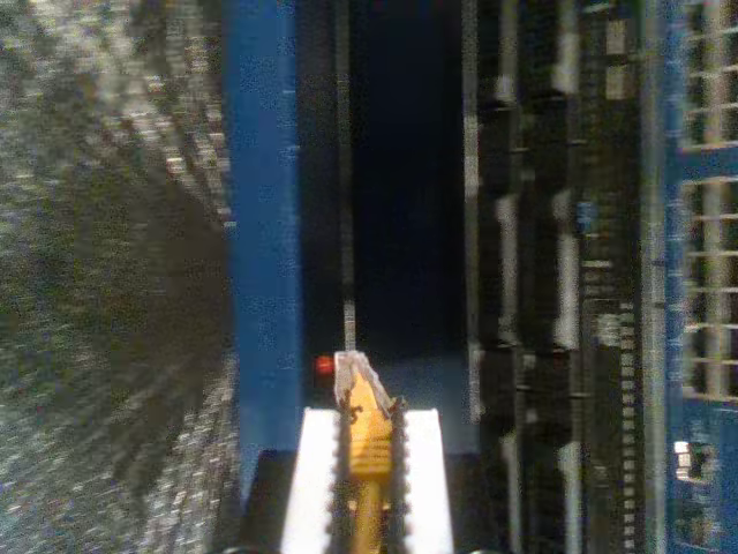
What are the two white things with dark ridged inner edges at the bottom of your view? Gripper jaws
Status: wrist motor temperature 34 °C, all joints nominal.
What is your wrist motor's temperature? My wrist motor is at 34 °C.
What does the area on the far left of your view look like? A blurry, speckled grey surface
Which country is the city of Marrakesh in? Marrakesh is in Morocco.
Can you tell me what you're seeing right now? I see my white gripper jaws around a yellow piece with a pale, ragged tip, in front of a blue-framed structure with dark slots and rails.
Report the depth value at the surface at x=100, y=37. ~304 mm
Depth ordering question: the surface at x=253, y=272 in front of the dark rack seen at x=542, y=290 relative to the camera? no
